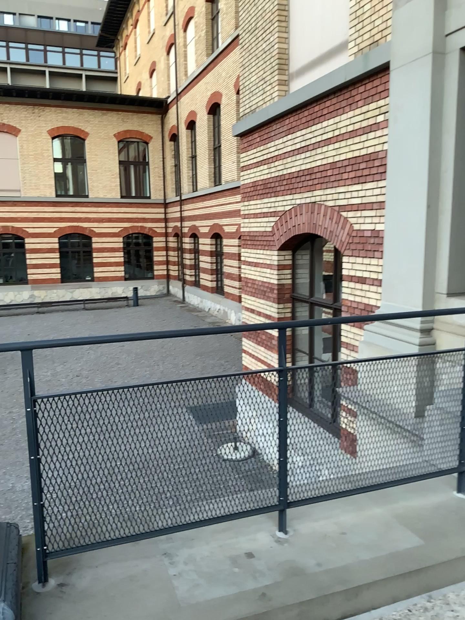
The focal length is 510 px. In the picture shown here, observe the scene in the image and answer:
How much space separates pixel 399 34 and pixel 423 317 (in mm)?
2478

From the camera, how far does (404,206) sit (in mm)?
4516

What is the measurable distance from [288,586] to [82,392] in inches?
44.8

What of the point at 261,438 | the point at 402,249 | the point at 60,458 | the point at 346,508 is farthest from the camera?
the point at 402,249

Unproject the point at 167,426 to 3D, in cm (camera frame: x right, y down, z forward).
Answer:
(-27, 53, 219)

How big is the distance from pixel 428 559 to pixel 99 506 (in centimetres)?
145

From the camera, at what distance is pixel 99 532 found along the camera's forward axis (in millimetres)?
2150

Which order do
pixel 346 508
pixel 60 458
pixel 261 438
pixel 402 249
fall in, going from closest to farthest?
pixel 60 458, pixel 261 438, pixel 346 508, pixel 402 249

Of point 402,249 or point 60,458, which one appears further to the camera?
point 402,249

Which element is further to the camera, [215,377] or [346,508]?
[346,508]

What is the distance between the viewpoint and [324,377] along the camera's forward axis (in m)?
2.44

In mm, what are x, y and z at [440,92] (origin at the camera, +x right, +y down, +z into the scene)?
(1707, -1722, 4180)

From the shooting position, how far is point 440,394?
266cm

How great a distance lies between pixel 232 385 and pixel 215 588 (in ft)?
2.67

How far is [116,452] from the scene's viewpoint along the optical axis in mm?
2127

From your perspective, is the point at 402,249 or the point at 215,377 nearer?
the point at 215,377

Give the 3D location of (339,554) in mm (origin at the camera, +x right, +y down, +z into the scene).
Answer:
(474, 1108, 2258)

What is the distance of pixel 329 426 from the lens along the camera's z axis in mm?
2473

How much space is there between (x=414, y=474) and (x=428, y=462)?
101 millimetres

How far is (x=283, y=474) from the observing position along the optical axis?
239 centimetres

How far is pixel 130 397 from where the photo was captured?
83.2 inches

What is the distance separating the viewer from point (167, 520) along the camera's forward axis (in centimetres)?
225

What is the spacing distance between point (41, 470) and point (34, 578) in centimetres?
46
